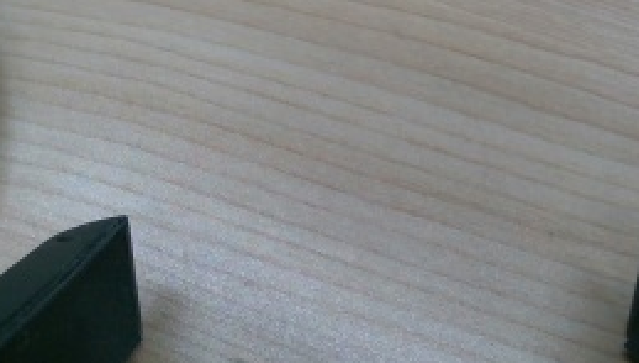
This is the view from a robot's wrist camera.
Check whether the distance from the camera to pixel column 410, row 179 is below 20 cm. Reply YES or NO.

YES

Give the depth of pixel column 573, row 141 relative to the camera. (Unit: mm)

It's 114 mm away.

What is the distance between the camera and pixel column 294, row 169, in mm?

That's 112 mm.

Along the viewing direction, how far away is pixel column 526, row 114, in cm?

I'd say 11.8 cm.

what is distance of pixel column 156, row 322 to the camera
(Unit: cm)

I'd estimate 9.7 cm.

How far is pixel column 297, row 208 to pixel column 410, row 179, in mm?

About 24 mm.

